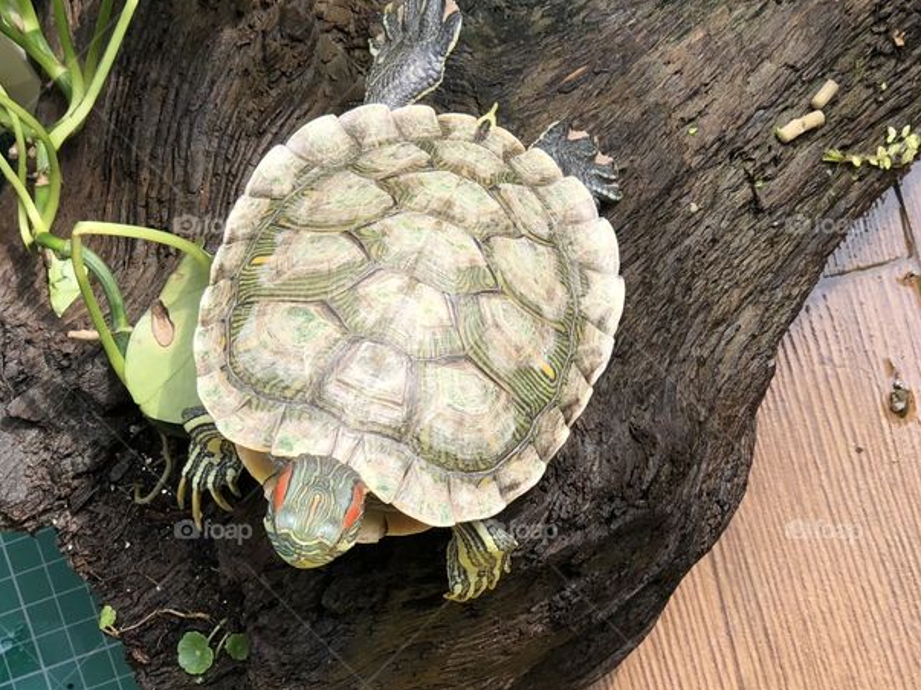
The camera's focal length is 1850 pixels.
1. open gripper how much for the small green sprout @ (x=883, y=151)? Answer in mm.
About 11 mm.
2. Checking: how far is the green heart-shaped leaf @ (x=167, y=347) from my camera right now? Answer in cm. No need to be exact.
About 48 cm from the camera.
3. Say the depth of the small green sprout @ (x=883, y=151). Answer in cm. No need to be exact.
Estimated at 52 cm.
